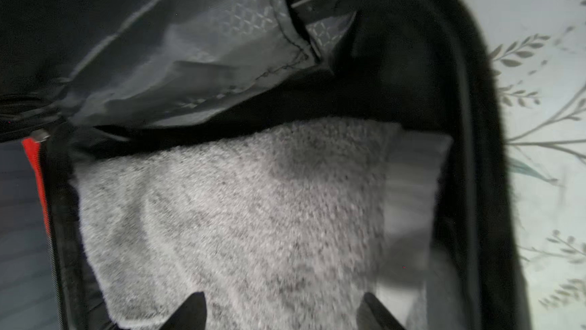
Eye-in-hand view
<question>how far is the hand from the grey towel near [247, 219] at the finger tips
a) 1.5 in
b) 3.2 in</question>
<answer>b</answer>
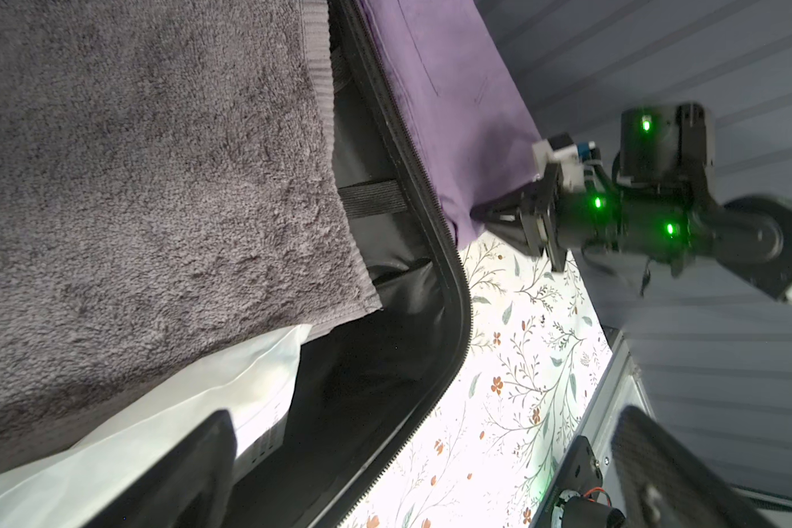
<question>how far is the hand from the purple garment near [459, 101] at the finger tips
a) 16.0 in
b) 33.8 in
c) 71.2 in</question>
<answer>a</answer>
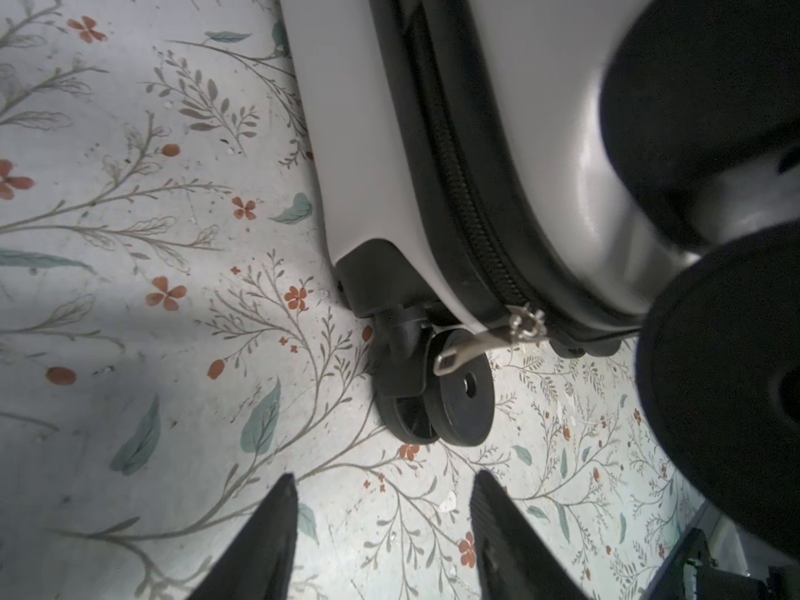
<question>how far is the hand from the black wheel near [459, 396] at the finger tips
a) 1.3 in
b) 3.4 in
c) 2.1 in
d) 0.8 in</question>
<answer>b</answer>
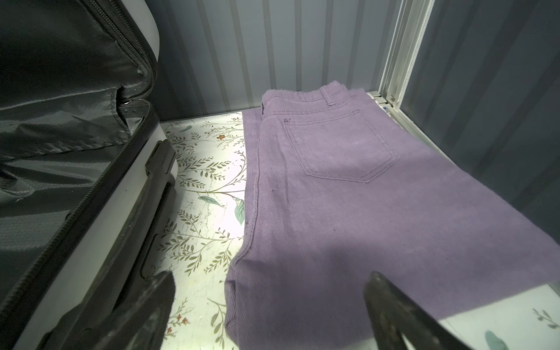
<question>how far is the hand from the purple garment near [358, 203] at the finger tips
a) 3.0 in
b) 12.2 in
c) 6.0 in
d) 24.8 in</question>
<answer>c</answer>
